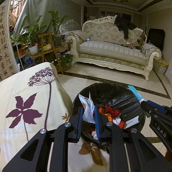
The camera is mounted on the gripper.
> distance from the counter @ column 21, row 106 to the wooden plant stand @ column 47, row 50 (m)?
Straight line: 1.108 m.
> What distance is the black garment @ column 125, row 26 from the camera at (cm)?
That's 131.6 cm.
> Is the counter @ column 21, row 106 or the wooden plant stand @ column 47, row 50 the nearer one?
It looks like the counter is nearer.
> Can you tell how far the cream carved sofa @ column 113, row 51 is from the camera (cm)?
Depth: 122.2 cm.
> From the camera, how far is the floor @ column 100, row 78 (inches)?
Roughly 52.6 in from the viewpoint.
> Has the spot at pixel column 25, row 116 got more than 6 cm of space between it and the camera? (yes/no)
yes
